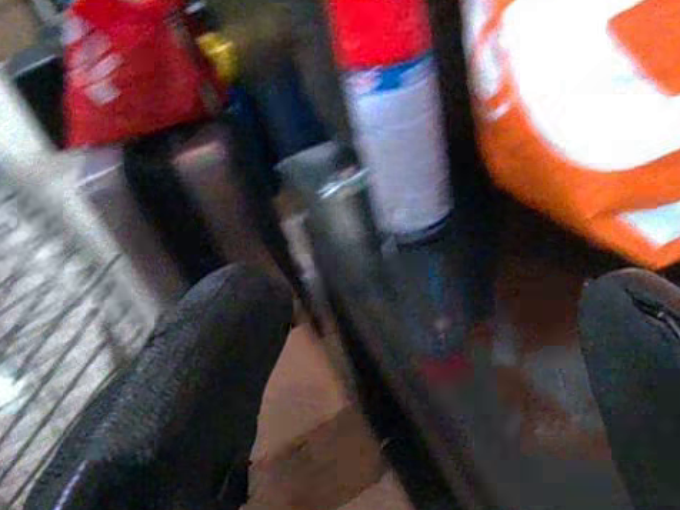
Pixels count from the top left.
From the camera, how far is pixel [156, 332]? (in m)
Answer:
~0.079m.
From the camera, how far is pixel [236, 93]? (in m)
Answer:
~0.928m.
From the camera, how far is pixel [390, 52]? (in m)
Answer:
~0.363m.
From the camera, how far is pixel [487, 110]? (in m)
Answer:
~0.397m.
From the camera, how far is pixel [390, 23]? (in m)
Answer:
~0.352m.
From the camera, how far is pixel [189, 487]? (in m)
Answer:
~0.067m.
how far is it pixel [350, 507] to pixel [189, 487]
(in m)
Answer:
~0.883m.
Depth estimate for pixel [350, 507], please. (in m)
Answer:
~0.875m.
